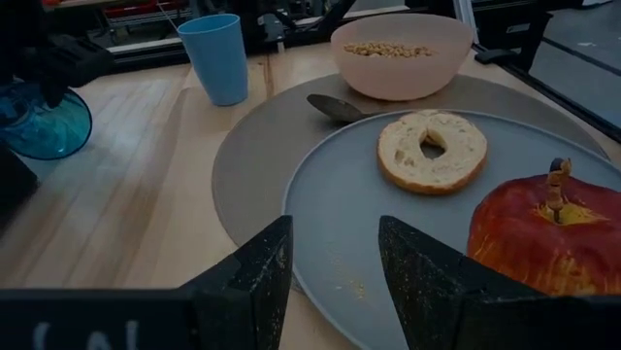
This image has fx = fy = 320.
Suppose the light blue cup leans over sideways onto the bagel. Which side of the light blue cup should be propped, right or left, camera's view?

right

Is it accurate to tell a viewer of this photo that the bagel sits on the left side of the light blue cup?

no

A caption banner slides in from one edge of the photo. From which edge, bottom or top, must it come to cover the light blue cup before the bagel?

top

